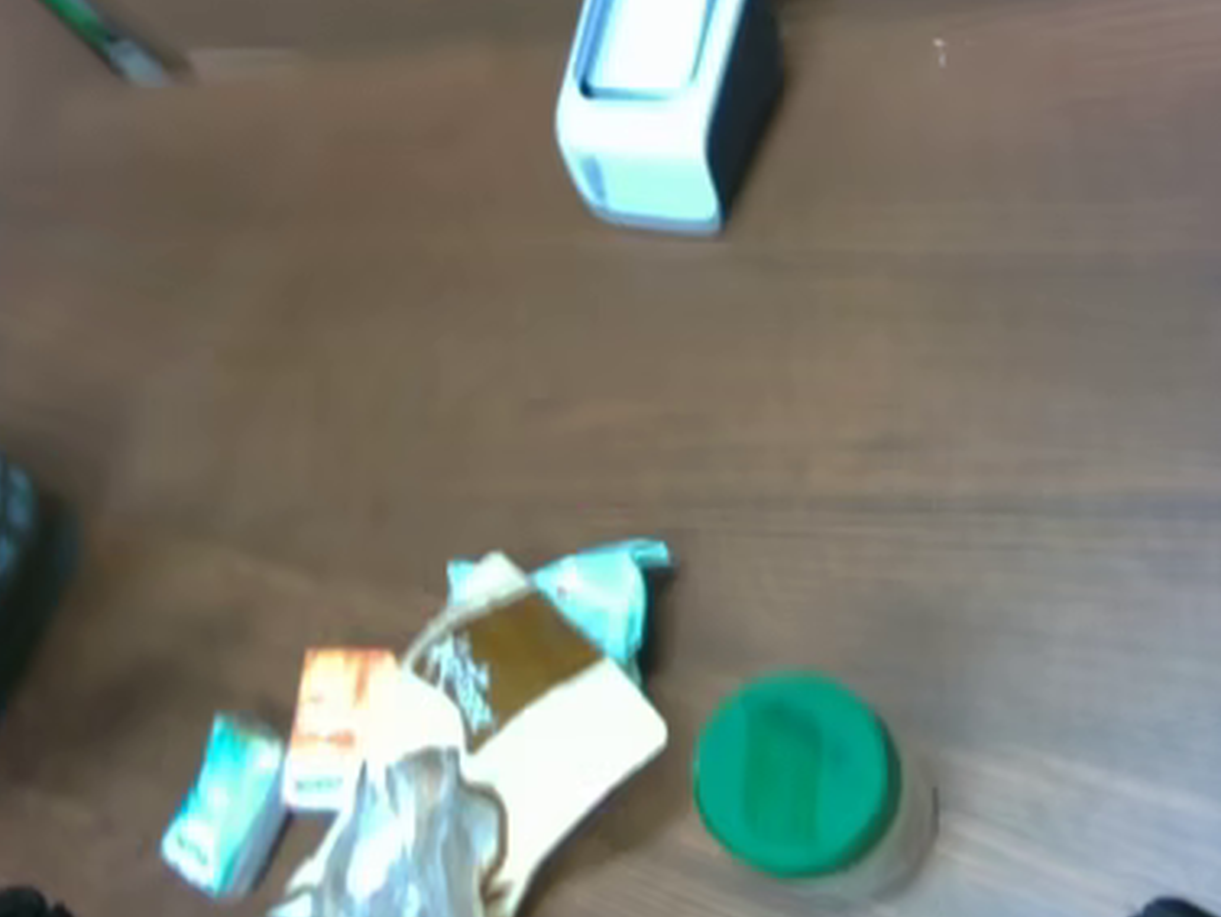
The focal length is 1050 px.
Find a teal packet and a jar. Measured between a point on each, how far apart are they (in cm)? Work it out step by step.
Teal packet: at (597, 584), depth ≈ 45.4 cm
Jar: at (817, 805), depth ≈ 33.2 cm
Gap in the image plane ≈ 9.8 cm
Depth gap = 45.4 − 33.2 = 12.2 cm
Straight-line distance = √(gap in the image plane² + depth gap²) = √(9.8² + 12.2²) = 15.6 cm
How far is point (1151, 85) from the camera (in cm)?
46.9
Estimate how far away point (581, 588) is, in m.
0.46
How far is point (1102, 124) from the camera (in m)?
0.47
